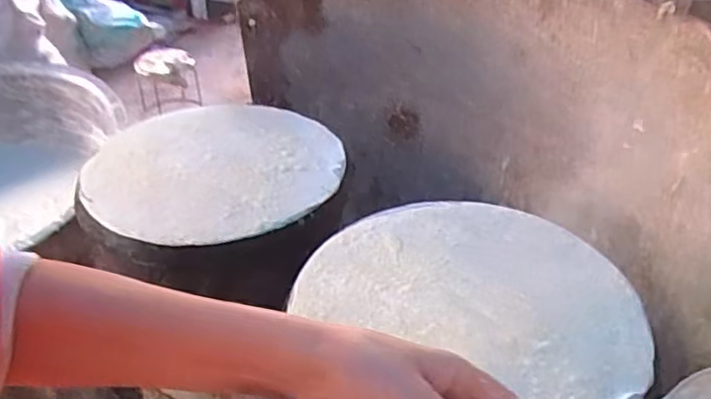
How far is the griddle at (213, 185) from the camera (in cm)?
93.6
